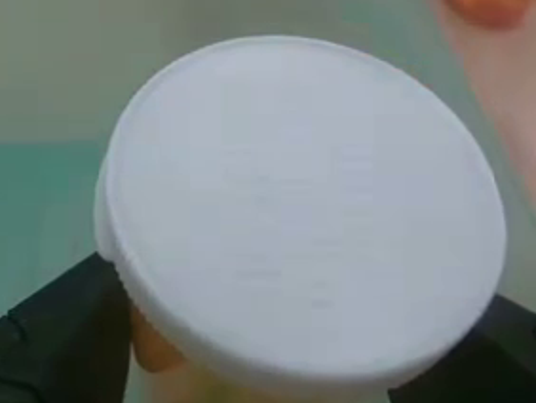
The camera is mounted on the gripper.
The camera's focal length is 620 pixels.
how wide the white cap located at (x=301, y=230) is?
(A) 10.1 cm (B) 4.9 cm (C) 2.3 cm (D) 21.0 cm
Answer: (B)
